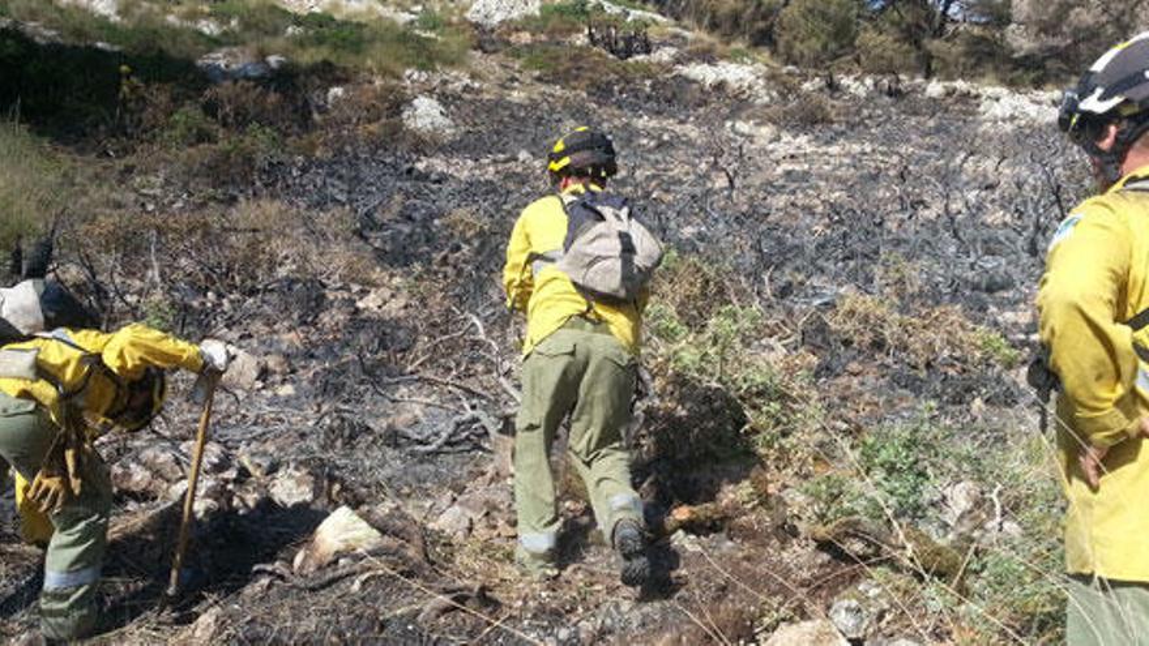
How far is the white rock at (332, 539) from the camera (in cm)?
332.0
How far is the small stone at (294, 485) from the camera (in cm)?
385.2
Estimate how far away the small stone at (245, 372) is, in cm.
510.9
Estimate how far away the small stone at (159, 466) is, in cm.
396.9
